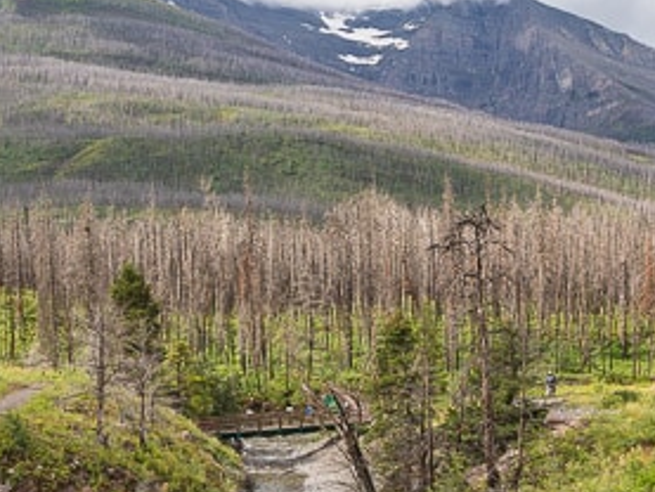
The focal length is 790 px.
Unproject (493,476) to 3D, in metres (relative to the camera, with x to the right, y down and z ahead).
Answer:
(5.74, 8.29, 28.35)

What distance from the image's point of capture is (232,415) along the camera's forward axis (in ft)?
239

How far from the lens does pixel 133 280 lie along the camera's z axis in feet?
196

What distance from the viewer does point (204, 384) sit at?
231 feet

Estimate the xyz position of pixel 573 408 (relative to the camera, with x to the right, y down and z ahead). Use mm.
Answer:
(15021, 10307, 50629)

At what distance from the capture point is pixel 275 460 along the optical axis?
2600 inches

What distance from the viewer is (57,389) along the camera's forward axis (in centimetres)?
4725

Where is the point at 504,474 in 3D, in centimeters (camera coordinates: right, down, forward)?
(785, 1048, 3626)

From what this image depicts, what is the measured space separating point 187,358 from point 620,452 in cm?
5256

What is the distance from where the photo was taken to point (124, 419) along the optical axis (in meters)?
44.1

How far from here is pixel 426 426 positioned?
122 ft

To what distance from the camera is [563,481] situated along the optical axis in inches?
871

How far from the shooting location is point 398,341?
41667 mm

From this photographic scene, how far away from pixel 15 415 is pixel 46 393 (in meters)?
8.33
